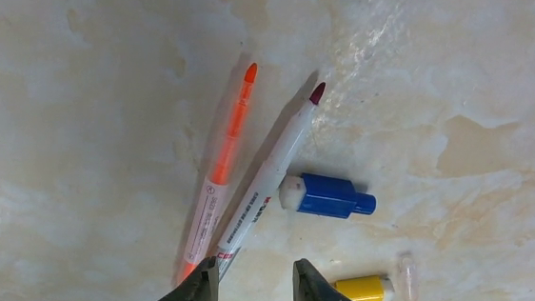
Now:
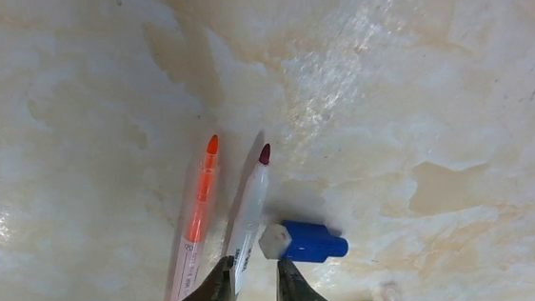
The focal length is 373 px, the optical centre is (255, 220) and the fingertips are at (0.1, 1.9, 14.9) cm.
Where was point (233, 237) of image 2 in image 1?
[258, 182]
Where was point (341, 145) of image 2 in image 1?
[379, 88]
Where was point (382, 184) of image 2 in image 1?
[413, 137]
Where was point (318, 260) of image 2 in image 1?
[344, 214]
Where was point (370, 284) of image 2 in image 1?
[388, 252]
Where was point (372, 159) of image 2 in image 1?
[408, 108]
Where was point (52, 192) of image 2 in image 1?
[79, 121]
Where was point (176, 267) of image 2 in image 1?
[194, 218]
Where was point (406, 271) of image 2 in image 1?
[425, 240]
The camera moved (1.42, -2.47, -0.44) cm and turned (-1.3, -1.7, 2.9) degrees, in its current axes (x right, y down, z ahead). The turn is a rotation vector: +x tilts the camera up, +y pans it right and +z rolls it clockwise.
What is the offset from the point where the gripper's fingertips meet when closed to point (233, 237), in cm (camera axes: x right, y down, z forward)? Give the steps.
Same point in image 1: (258, 182)
Lens distortion: small
Corrected for the turn = (258, 182) rotated by (1.3, 1.7, -2.9) degrees = (267, 173)
Shift in y = 173 − 237 = -64 px
Pixels from centre = 173 − 220 = -47 px
Depth = (focal length × move down − pixels from centre × move ahead) / shift = (373 × (-2.47) − (-47) × (-0.44)) / (-64) = (-921.31 − 20.68) / (-64) = -941.99 / (-64) = 14.7 cm
Right of the camera = (x − centre x) × depth / focal length = (233 − 255) × 14.7 / 373 = -0.9 cm
Down from the camera = (y − centre y) × depth / focal length = (237 − 220) × 14.7 / 373 = 0.7 cm
Offset = (right, down, depth) − fingertips = (-0.9, 0.7, 14.7) − (0.1, 1.9, 14.9) = (-1.0, -1.2, -0.2) cm
Between the fingers? maybe
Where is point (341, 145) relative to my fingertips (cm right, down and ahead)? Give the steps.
Same point in image 1: (379, 88)
Lens distortion: small
Corrected for the turn = (379, 88) rotated by (1.3, 1.7, -2.9) degrees = (385, 70)
Shift in y = 70 − 145 = -75 px
Pixels from centre = 70 − 220 = -150 px
Depth = (focal length × move down − pixels from centre × move ahead) / shift = (373 × (-2.47) − (-150) × (-0.44)) / (-75) = (-921.31 − 66) / (-75) = -987.31 / (-75) = 13.2 cm
Right of the camera = (x − centre x) × depth / focal length = (341 − 255) × 13.2 / 373 = 3.0 cm
Down from the camera = (y − centre y) × depth / focal length = (145 − 220) × 13.2 / 373 = -2.7 cm
Offset = (right, down, depth) − fingertips = (3.0, -2.7, 13.2) − (0.1, 1.9, 14.9) = (2.9, -4.6, -1.7) cm
Between the fingers? no
